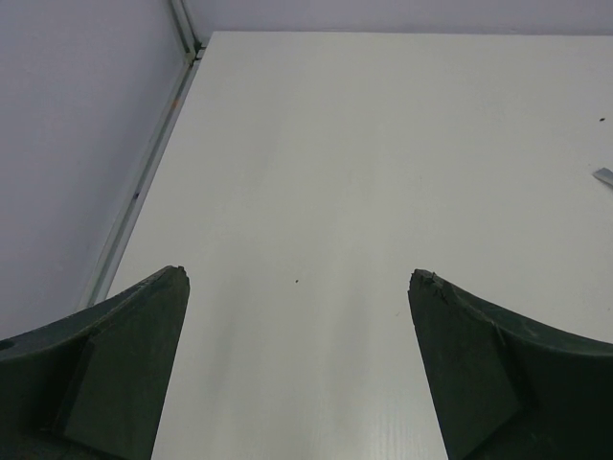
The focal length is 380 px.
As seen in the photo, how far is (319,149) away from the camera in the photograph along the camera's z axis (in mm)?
491

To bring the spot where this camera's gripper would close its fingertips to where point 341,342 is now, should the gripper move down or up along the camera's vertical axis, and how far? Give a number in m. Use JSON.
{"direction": "down", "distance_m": 0.090}

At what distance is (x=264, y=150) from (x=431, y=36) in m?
0.335

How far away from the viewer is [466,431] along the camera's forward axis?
0.099m

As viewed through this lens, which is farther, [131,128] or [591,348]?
[131,128]

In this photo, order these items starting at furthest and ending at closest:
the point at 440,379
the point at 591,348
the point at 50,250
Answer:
the point at 50,250
the point at 440,379
the point at 591,348

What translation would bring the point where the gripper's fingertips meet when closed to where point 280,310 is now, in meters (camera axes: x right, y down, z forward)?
(-0.025, 0.063, 0.240)

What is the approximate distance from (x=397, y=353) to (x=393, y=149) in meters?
0.254

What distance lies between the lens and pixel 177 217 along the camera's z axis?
0.456m

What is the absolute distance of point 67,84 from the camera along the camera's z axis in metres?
0.417

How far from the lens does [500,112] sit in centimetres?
50.0

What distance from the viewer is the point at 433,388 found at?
0.407ft

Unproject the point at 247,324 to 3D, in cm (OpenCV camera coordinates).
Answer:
(-6.1, 9.4, 38.5)

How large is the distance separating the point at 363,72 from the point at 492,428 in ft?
1.815

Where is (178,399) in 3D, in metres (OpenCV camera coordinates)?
(-0.123, 0.159, 0.355)

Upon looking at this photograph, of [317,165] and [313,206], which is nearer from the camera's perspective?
[313,206]

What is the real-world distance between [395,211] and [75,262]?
1.267 feet

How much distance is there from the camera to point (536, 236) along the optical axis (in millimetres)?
408

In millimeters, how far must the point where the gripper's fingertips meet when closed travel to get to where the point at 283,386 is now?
241

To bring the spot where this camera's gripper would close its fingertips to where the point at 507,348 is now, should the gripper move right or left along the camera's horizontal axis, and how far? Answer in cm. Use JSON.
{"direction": "right", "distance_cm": 4.6}

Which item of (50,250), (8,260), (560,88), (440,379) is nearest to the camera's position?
(440,379)

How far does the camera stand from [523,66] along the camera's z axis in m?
0.540

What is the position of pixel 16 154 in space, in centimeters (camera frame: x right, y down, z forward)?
(-28.4, -7.5, 36.3)

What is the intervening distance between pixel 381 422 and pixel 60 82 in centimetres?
47.8

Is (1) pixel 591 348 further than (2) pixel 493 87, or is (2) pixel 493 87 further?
(2) pixel 493 87

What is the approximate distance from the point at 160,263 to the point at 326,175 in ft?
0.728

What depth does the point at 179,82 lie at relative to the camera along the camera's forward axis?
63.1 centimetres
